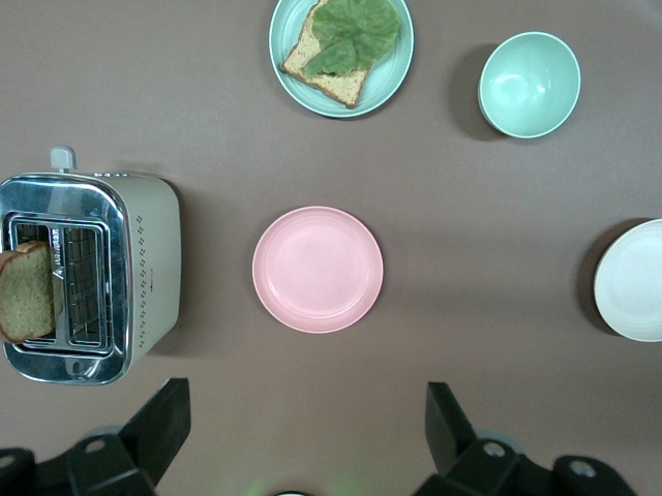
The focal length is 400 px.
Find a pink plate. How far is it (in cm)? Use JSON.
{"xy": [318, 268], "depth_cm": 63.0}
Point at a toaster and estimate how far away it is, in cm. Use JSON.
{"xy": [109, 224], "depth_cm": 44.0}
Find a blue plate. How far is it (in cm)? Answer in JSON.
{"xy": [387, 74], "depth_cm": 56.5}
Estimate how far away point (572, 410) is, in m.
0.677
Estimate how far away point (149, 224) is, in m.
0.496
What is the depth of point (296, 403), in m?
0.677
